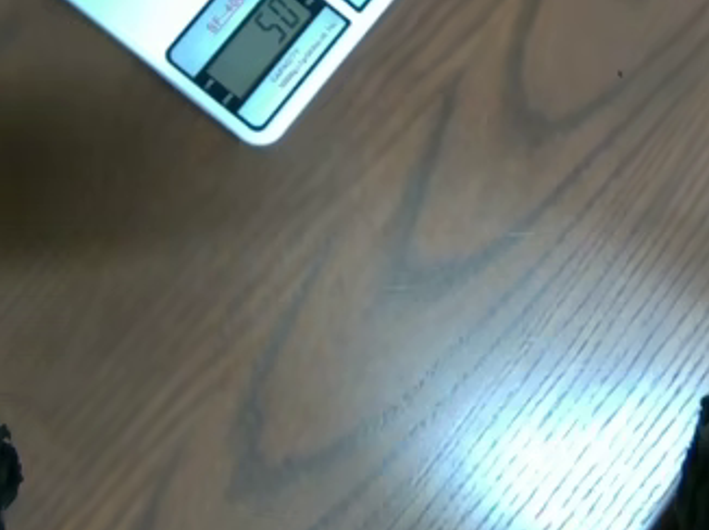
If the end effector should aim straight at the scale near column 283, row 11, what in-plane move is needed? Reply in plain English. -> 3.2 cm to the left and 1.0 cm up in the gripper's frame.
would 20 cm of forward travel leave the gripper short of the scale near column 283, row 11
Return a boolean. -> true
